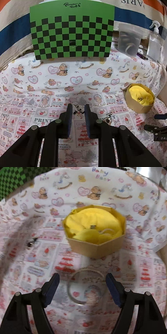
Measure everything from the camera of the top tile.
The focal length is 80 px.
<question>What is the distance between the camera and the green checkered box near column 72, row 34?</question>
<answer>The green checkered box near column 72, row 34 is at a depth of 134 mm.</answer>
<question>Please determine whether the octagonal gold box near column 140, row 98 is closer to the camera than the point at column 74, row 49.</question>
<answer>no</answer>
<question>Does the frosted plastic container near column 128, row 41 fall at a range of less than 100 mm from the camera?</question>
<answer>no</answer>
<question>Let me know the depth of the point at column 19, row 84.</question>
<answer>The range from the camera to the point at column 19, row 84 is 206 mm.</answer>
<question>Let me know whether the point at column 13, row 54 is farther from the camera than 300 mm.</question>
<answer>no</answer>
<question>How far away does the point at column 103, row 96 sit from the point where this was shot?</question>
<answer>Seen from the camera, the point at column 103, row 96 lies at a depth of 265 mm.</answer>
